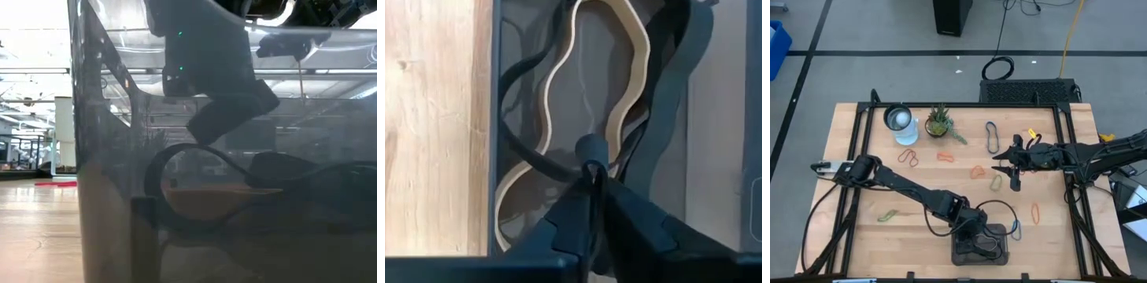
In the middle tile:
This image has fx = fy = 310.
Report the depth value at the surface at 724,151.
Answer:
8.1 inches
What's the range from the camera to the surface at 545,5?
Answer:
6.4 inches
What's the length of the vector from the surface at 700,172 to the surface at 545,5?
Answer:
5.5 inches
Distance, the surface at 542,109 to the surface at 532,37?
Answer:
1.5 inches
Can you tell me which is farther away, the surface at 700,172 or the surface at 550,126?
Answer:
the surface at 700,172
